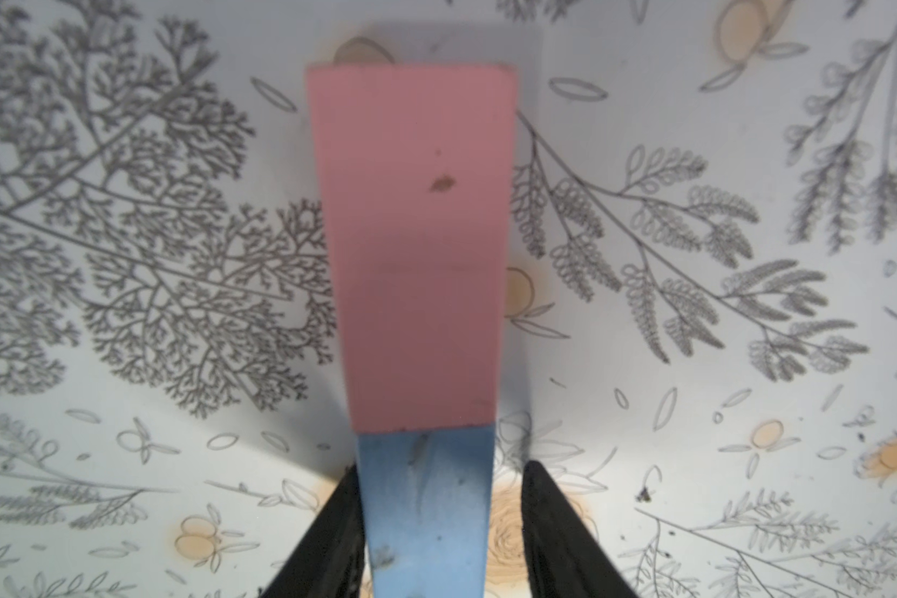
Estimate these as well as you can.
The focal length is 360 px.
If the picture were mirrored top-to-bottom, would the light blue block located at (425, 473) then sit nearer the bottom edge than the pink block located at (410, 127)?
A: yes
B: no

B

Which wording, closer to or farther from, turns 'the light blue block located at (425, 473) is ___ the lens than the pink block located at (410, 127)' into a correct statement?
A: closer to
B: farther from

B

